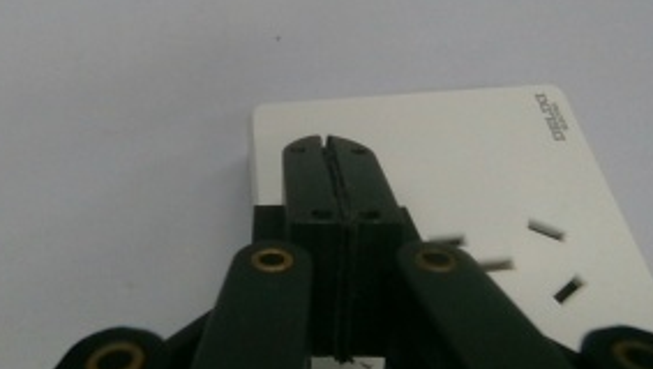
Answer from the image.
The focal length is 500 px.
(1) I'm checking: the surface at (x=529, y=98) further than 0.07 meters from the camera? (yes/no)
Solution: Yes.
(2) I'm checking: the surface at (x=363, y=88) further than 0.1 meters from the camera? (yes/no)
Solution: Yes.
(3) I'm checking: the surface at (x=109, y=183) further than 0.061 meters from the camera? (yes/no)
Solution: Yes.
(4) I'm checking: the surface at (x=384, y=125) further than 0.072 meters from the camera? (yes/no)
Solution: Yes.
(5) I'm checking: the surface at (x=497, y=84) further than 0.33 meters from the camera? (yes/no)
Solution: No.
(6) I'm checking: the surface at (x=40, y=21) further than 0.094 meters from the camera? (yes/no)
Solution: Yes.
